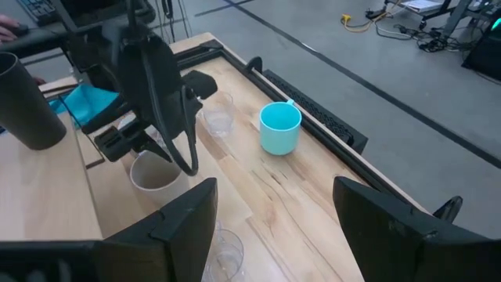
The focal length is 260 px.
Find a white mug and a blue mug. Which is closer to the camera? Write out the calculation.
White mug: at (159, 178), depth ≈ 45.0 cm
Blue mug: at (280, 117), depth ≈ 55.8 cm
Depths: 45.0 < 55.8
Closer: white mug
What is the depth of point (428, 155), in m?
1.600
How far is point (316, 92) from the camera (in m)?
2.075
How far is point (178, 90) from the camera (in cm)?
28.9
